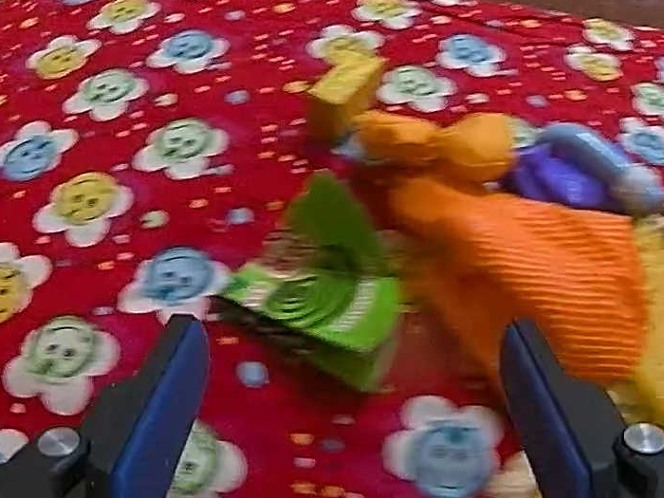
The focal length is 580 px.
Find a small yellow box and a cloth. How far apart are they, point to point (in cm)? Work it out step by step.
Small yellow box: at (349, 85), depth ≈ 26.1 cm
Cloth: at (64, 179), depth ≈ 23.7 cm
Difference across the image ≈ 13.4 cm
Depth difference = 26.1 - 23.7 = 2.4 cm
Distance = √(difference across the image² + depth difference²) = √(13.4² + 2.4²) = 13.6 cm
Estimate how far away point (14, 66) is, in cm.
28.5
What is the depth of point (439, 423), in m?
0.184
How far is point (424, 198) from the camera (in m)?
0.219
